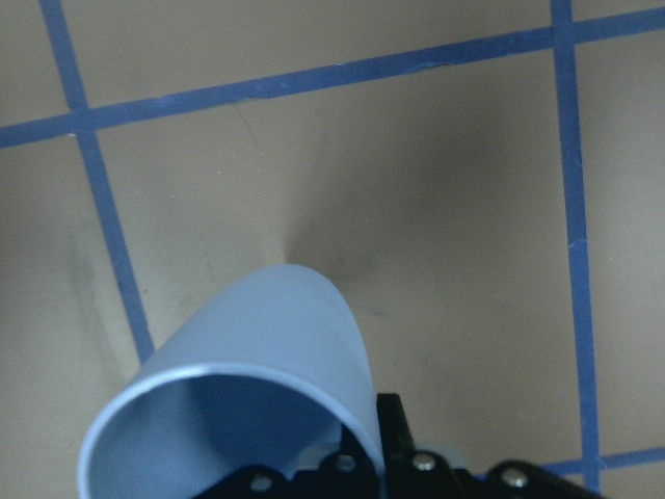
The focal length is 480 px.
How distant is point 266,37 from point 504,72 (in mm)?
114

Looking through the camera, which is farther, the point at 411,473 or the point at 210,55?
the point at 210,55

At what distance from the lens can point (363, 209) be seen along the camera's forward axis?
0.808ft

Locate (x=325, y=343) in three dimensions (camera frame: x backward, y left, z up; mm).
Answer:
(-157, 3, -31)

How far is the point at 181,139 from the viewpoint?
0.239 meters

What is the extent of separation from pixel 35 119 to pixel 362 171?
0.163 metres

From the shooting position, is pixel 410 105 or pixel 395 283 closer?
pixel 410 105

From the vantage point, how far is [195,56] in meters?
0.230

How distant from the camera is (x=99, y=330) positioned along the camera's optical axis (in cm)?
26.2

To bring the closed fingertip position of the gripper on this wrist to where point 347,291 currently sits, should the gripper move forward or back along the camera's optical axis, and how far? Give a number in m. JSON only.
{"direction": "forward", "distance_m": 0.097}

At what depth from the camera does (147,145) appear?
239mm

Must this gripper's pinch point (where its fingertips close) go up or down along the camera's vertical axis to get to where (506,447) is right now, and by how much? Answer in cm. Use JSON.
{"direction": "down", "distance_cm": 5.6}

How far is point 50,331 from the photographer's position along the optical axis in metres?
0.262

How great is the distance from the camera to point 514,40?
22.8cm

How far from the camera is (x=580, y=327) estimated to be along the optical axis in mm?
261

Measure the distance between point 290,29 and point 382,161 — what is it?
0.249 feet

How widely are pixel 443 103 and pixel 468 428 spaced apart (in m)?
0.179

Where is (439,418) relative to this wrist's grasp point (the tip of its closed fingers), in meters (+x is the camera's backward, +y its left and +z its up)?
(-0.114, -0.047, -0.038)

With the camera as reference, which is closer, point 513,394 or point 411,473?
point 411,473

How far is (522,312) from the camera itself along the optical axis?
25.9cm

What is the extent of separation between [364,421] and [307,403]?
3.39 inches

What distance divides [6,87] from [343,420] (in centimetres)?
23.0

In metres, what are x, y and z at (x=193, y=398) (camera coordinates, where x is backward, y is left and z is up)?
(-0.194, 0.057, -0.060)

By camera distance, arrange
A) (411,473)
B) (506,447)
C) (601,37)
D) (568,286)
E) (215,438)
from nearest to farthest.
(411,473) → (215,438) → (601,37) → (568,286) → (506,447)

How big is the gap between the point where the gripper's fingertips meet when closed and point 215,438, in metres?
0.071

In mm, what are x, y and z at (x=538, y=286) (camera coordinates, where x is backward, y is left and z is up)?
(-256, -108, -19)

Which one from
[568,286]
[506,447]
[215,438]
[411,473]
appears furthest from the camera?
[506,447]
